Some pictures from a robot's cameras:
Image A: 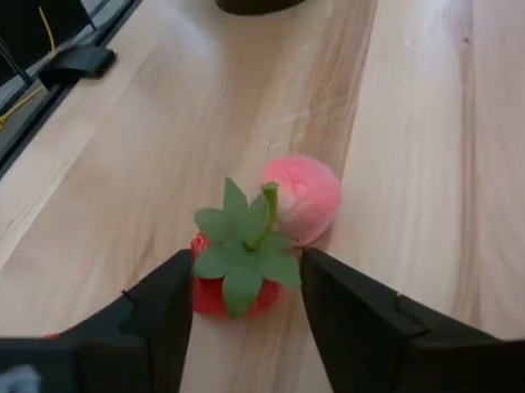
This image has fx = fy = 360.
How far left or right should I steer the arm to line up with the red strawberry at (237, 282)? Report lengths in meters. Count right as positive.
-0.003
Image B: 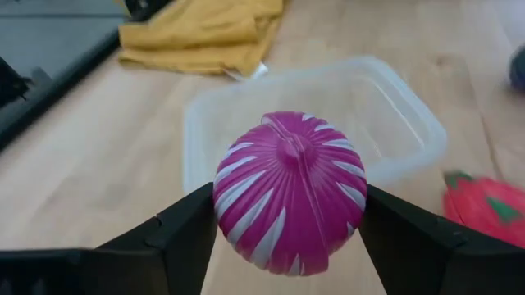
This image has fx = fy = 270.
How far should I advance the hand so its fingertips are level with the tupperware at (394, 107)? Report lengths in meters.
0.165
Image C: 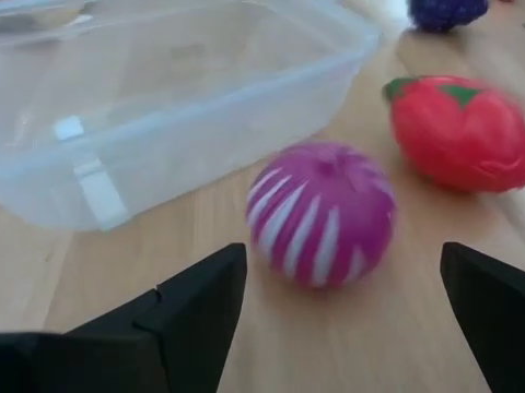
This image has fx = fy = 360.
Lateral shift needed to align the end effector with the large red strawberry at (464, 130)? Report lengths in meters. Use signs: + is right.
0.051
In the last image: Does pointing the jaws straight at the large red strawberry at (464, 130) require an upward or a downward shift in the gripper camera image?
up
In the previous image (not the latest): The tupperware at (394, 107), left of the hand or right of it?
right
